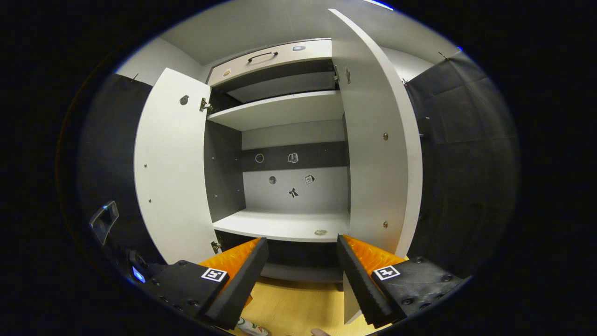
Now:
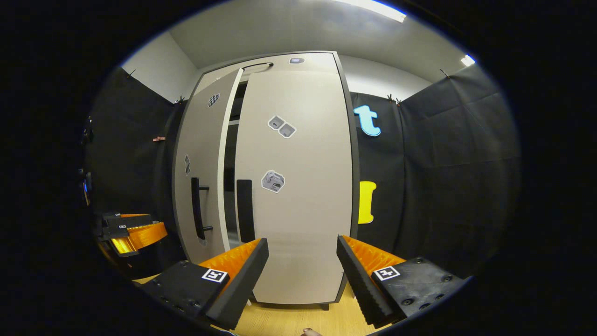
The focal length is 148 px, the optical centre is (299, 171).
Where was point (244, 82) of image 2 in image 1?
[253, 71]
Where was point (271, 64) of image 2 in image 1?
[276, 53]
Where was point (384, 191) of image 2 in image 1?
hidden
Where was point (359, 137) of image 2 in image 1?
hidden
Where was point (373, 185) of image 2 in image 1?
hidden
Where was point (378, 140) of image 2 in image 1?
hidden
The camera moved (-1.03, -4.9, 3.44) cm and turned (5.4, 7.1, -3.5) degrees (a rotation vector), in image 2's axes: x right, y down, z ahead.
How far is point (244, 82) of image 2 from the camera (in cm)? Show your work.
Match in image 1: (253, 71)
Lens distortion: too large to triangulate
Depth ≈ 36.3 cm
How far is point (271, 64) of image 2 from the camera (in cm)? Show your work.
Match in image 1: (276, 53)
Lens distortion: too large to triangulate
Depth ≈ 34.6 cm
